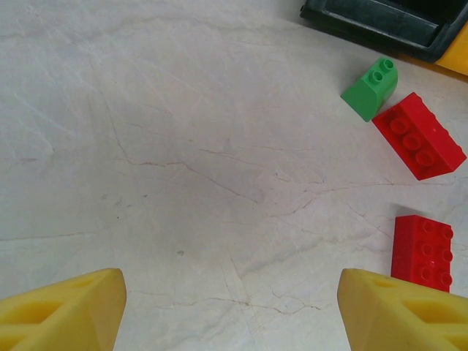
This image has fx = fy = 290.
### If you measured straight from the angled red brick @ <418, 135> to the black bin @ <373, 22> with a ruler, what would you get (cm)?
9.4 centimetres

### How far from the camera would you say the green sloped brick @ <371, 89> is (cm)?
21.3 centimetres

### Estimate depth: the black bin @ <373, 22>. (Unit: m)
0.220 metres

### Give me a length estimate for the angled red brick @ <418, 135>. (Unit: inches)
2.5 inches

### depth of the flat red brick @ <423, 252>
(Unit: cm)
19.4 centimetres

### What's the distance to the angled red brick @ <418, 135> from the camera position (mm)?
215 millimetres

